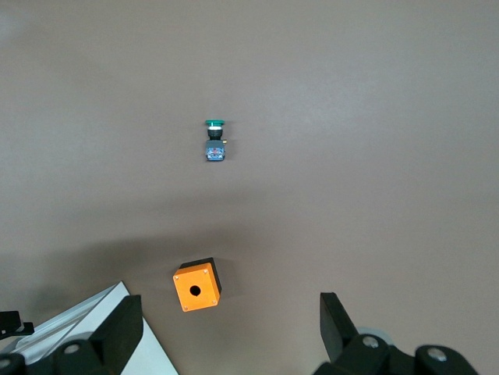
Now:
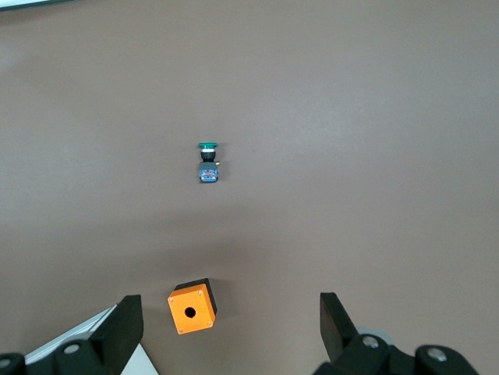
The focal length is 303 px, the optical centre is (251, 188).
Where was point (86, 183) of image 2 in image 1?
[90, 159]
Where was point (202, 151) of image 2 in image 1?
[209, 128]
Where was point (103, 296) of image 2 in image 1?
[108, 273]
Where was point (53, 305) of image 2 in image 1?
[59, 281]
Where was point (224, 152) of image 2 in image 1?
[232, 130]
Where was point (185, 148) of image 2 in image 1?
[191, 125]
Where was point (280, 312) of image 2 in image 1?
[284, 292]
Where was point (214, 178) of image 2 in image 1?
[220, 157]
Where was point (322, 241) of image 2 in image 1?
[329, 222]
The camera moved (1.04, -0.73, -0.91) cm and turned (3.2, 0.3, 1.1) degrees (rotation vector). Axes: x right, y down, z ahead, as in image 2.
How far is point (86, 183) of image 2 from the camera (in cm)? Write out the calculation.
Match in image 1: (90, 159)
Lens distortion: small
Without the rotation = (90, 159) rotated by (-3.2, -0.3, -1.1) degrees = (88, 179)
Shift in y = 179 - 183 = -4 px, too small to triangulate
Depth: about 63.7 cm
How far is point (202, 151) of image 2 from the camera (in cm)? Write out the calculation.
Match in image 1: (209, 128)
Lens distortion: small
Without the rotation = (209, 128) rotated by (-3.2, -0.3, -1.1) degrees = (207, 146)
Shift in x = 207 - 202 = 5 px, too small to triangulate
Depth: about 59.4 cm
